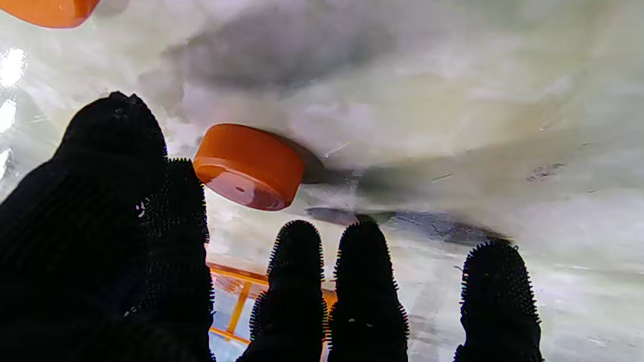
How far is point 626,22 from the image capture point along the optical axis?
69 mm

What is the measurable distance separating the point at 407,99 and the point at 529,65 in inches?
0.94

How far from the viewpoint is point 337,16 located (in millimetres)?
82

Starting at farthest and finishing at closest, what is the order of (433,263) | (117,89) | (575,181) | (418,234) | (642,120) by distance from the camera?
(433,263), (418,234), (117,89), (575,181), (642,120)

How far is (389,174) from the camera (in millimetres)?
128

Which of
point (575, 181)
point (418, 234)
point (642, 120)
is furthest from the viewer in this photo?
point (418, 234)

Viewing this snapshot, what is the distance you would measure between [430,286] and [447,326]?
0.082 m

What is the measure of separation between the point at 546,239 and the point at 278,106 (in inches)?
3.51

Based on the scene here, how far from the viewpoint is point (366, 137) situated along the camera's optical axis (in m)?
0.114

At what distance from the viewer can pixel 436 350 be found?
38.1cm

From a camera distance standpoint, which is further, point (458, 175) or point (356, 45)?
point (458, 175)

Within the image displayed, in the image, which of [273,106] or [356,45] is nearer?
[356,45]

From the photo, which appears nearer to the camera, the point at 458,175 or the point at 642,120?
the point at 642,120

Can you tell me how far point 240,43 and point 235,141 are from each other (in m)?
0.034

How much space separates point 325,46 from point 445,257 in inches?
4.50

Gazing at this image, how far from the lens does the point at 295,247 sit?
0.151m

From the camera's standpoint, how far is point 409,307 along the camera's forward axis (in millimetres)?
271

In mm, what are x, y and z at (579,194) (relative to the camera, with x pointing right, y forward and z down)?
(61, 110, 3)

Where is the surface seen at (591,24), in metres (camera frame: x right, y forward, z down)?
(0.040, 0.071, -0.024)

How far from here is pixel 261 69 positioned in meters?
0.101

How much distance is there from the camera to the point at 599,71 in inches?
3.08

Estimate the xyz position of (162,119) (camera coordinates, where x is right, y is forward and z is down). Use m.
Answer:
(-0.055, 0.138, -0.021)

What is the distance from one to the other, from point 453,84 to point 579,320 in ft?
0.501
